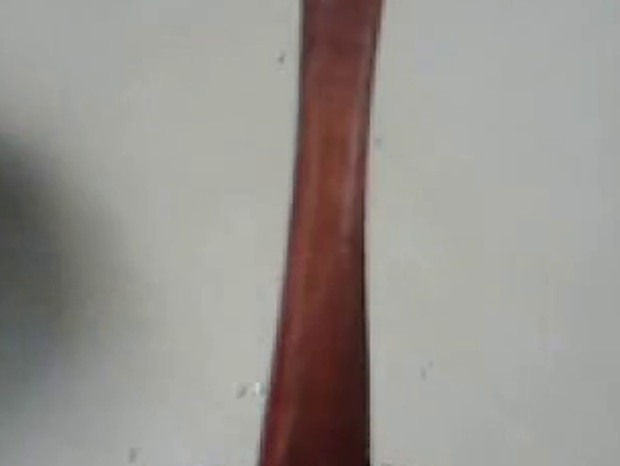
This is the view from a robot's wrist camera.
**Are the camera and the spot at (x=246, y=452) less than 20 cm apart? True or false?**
False

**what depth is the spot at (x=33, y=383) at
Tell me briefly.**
Maybe 32.5 cm.

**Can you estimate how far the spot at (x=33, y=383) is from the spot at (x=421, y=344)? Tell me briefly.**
Straight line: 13.5 cm.

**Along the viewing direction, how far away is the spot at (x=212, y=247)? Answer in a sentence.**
That's 33.8 cm.

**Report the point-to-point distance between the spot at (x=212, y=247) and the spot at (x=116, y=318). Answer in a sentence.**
My estimate is 3.9 cm.

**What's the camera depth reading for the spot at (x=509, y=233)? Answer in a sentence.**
I'd estimate 36.6 cm.

